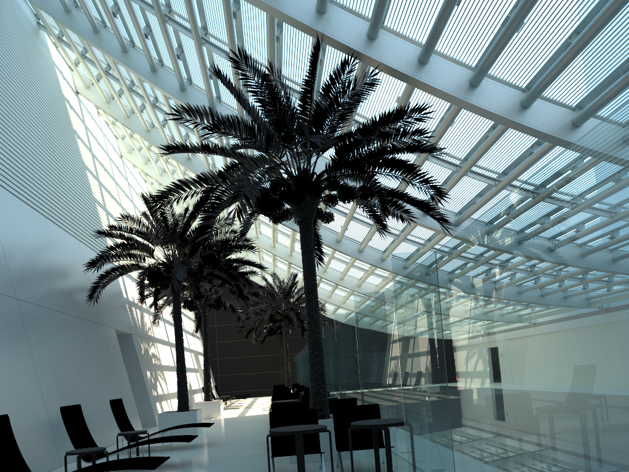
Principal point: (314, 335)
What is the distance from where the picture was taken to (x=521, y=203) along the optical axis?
12.8ft

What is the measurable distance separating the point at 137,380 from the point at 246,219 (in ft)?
30.9

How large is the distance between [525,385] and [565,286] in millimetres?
930

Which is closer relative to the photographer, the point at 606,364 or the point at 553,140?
the point at 606,364

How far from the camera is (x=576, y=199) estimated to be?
3209 mm

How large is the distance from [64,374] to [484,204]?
10.6m

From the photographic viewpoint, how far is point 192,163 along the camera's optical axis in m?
21.0

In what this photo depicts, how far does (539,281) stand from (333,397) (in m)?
9.98

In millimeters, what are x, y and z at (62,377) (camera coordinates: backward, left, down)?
(-11260, 5302, 882)

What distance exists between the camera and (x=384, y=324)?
28.7 feet

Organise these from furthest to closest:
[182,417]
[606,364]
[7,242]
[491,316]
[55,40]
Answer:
[55,40] → [182,417] → [7,242] → [491,316] → [606,364]

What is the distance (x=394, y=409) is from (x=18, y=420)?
6.20m

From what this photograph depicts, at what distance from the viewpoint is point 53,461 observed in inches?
382

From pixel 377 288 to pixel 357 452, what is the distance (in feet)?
60.1

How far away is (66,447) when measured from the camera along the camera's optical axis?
1046 cm

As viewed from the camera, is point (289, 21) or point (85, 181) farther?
point (85, 181)

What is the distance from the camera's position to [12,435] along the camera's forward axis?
6879 millimetres

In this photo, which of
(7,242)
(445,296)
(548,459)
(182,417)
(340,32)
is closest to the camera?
(548,459)

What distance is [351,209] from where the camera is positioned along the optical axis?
17195 millimetres

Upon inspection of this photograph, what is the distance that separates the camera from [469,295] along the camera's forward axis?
5.02m

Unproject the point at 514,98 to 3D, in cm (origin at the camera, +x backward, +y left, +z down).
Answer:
(-920, -343, -408)

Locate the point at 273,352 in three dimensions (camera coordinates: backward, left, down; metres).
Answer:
(-39.43, 3.01, 1.23)

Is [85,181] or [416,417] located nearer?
[416,417]
